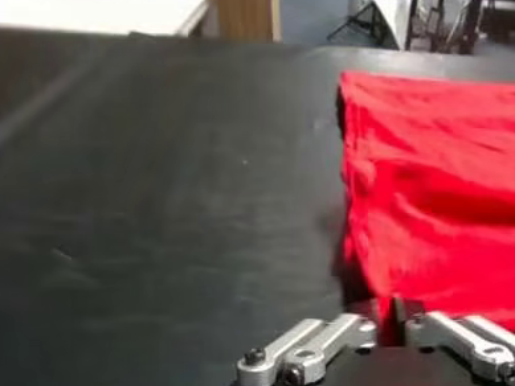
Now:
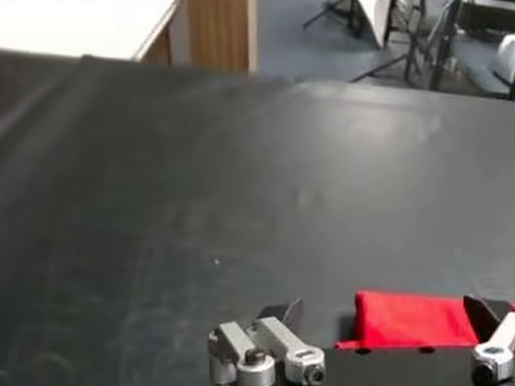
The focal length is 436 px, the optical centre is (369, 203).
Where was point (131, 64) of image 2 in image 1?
[171, 37]
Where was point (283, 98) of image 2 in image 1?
[304, 58]
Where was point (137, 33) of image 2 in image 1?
[176, 17]
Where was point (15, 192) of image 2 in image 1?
[81, 120]
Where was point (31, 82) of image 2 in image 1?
[88, 50]
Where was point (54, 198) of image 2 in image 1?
[112, 124]
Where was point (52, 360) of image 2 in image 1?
[116, 220]
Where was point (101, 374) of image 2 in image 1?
[155, 230]
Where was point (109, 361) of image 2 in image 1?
[160, 223]
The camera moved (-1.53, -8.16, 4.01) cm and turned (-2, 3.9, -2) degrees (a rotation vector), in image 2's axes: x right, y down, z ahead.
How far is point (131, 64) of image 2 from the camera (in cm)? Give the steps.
Match in image 1: (171, 37)
Lens distortion: small
With the camera's turn undone = (171, 37) rotated by (2, -3.9, 2) degrees = (137, 6)
Shift in y = 6 - 64 = -58 px
Pixels from centre = 6 - 203 = -197 px
Depth = (focal length × move down - pixels from centre × move ahead) / shift = (436 × (-8.16) - (-197) × 4.01) / (-58) = (-3557.76 - (-789.97)) / (-58) = -2767.79 / (-58) = 47.7 cm
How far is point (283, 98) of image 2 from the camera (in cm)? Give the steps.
Match in image 1: (304, 58)
Lens distortion: small
With the camera's turn undone = (304, 58) rotated by (2, -3.9, 2) degrees = (278, 36)
Shift in y = 36 - 98 = -62 px
Pixels from centre = 36 - 203 = -167 px
Depth = (focal length × move down - pixels from centre × move ahead) / shift = (436 × (-8.16) - (-167) × 4.01) / (-62) = (-3557.76 - (-669.67)) / (-62) = -2888.09 / (-62) = 46.6 cm
